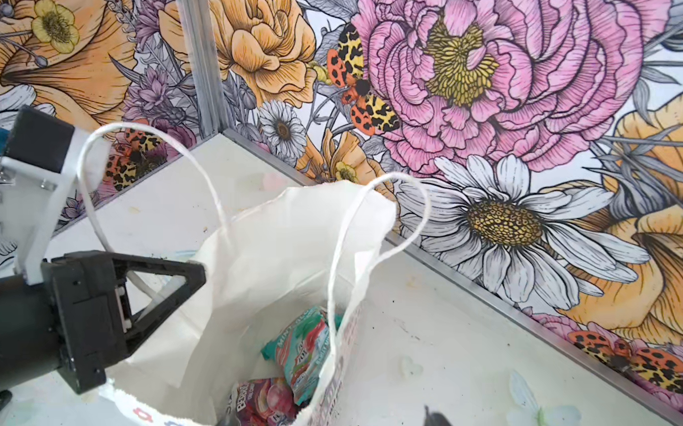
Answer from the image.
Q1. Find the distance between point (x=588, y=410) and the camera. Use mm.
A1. Approximately 482 millimetres

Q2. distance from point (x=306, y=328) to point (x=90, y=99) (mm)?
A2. Approximately 514 millimetres

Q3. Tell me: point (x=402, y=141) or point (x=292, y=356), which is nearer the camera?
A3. Point (x=292, y=356)

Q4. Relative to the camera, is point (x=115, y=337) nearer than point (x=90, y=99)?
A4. Yes

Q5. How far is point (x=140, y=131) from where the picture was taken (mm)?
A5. Approximately 675 millimetres

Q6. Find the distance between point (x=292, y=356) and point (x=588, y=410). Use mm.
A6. Approximately 436 millimetres

